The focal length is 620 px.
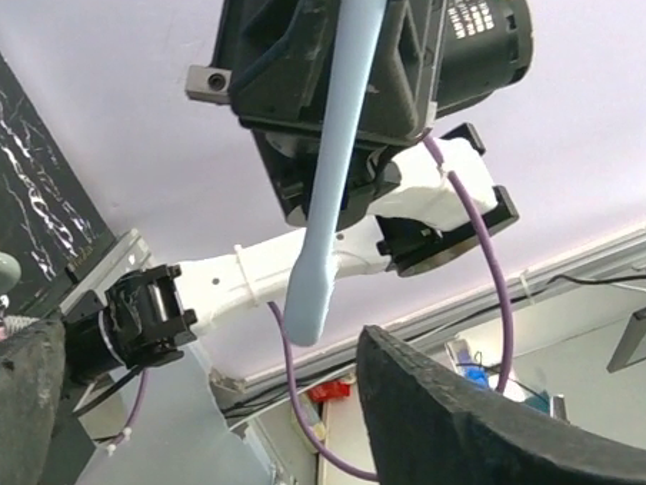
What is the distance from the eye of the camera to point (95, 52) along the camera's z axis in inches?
30.44

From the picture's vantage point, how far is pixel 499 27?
280 millimetres

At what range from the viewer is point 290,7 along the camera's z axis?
172 mm

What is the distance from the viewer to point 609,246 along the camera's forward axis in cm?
84.0

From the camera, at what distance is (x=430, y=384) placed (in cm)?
10.4

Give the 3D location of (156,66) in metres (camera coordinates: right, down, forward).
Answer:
(-0.216, -0.228, 0.783)

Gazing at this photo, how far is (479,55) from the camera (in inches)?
11.01

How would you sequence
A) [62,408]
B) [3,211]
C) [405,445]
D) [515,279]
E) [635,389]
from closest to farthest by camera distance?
[405,445] < [62,408] < [3,211] < [515,279] < [635,389]

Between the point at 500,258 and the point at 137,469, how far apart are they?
0.53 metres

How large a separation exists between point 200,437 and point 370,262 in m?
0.40

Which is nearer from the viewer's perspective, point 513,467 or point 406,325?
point 513,467

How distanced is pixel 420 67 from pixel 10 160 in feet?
1.93

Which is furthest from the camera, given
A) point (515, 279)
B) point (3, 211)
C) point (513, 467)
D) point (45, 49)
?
point (515, 279)

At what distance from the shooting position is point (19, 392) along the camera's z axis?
10.6 cm

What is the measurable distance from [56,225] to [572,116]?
2.055ft

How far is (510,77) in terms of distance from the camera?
0.974 ft

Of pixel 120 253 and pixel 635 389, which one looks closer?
pixel 120 253

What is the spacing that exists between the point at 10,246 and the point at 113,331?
0.14 meters

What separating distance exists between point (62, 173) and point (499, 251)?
1.896 feet

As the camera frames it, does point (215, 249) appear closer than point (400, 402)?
No

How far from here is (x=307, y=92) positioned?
0.17 m

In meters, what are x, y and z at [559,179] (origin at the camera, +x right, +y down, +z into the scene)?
(0.288, -0.077, 0.828)

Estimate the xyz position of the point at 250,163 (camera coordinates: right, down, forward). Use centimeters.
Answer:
(-9.9, -10.5, 82.9)
